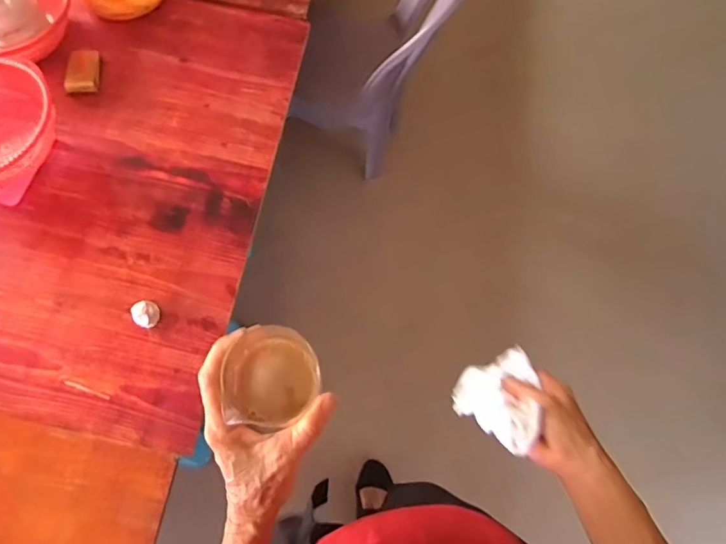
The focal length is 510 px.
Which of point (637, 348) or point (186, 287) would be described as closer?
point (186, 287)

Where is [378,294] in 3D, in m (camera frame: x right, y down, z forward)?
(0.050, 0.078, 1.808)

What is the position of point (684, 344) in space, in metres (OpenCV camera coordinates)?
(0.891, 0.202, 1.504)

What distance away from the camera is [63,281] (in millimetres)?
822

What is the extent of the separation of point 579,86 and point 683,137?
1.065 ft

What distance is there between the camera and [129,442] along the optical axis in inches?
29.43

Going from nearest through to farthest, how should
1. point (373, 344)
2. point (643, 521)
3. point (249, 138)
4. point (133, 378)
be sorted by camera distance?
1. point (643, 521)
2. point (133, 378)
3. point (249, 138)
4. point (373, 344)

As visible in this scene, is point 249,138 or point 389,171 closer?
point 249,138

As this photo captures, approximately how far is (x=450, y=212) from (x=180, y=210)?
105.8cm

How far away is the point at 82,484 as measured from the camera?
2.362ft

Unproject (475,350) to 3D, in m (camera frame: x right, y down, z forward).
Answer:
(0.378, 0.267, 1.762)

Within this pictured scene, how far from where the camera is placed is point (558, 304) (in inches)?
66.46

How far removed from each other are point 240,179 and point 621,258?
117.4 centimetres

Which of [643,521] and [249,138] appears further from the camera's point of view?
[249,138]

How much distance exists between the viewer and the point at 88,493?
0.717m

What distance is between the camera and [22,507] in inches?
27.49

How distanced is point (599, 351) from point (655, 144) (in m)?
0.639

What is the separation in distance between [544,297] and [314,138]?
90.8 cm

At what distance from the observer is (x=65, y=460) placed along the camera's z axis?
0.727m

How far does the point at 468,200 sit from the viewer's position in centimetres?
172.0

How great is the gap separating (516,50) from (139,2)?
3.666 feet

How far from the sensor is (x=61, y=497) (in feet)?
2.329

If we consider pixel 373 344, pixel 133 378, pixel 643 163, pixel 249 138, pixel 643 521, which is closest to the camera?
pixel 643 521
